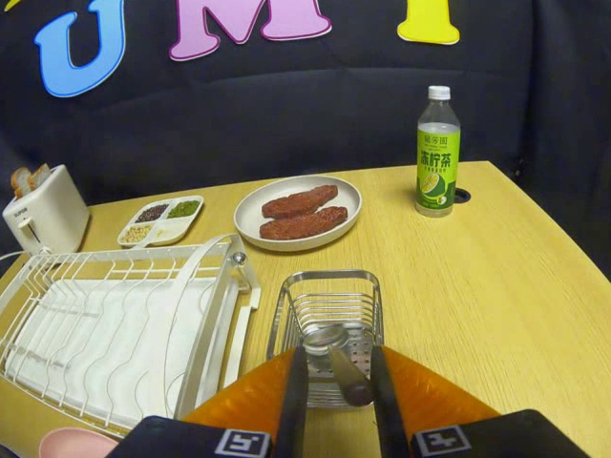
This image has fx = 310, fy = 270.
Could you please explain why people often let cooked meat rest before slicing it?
Resting helps the meat keep more of its juices when it is cut.
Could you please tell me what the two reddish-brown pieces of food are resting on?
A round white plate
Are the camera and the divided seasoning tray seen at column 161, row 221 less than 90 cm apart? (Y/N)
Y.
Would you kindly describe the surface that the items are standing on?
The items are on a light-coloured wooden table.
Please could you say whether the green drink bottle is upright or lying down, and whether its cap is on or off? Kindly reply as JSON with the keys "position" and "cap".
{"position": "upright", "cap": "on"}
